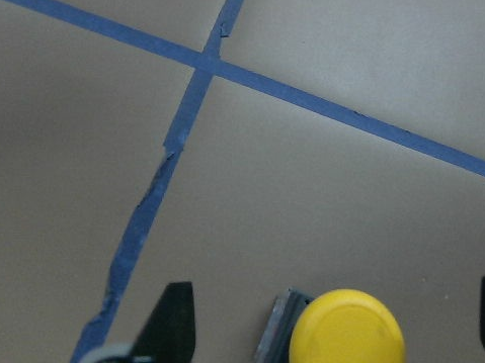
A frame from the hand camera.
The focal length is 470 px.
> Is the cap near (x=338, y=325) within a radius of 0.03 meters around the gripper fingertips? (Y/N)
Y.
